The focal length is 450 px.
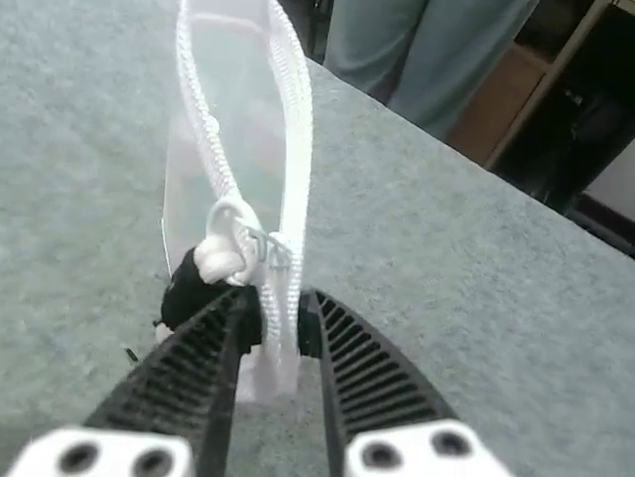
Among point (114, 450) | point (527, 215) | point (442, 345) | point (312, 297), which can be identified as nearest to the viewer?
point (114, 450)

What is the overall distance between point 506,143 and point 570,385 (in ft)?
2.965

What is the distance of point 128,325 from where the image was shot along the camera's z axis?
0.986ft

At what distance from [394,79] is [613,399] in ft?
2.454

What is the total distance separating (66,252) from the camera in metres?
0.326

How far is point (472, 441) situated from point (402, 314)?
281mm

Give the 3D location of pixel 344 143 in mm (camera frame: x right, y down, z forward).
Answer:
(36, -97, 480)

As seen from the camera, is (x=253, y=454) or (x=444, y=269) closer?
(x=253, y=454)

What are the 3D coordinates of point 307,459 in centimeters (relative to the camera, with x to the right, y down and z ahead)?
(-0.3, 13.4, 27.0)

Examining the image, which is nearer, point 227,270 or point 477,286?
point 227,270

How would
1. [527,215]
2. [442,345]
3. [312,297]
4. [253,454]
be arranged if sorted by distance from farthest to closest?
[527,215] → [442,345] → [253,454] → [312,297]

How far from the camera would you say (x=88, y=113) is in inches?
16.77

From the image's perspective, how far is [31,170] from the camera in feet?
1.208

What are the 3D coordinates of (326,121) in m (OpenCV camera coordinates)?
(0.017, -0.125, 0.499)

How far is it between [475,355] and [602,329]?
13.1 cm

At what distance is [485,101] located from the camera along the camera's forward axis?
3.539 feet

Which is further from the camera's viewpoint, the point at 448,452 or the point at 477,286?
the point at 477,286

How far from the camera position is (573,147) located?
1482 mm

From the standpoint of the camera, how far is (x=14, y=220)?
336 mm

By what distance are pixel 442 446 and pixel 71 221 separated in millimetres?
340

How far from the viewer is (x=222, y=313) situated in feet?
0.384

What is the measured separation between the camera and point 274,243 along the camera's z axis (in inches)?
4.96

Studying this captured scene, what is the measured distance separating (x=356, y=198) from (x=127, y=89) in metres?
0.259
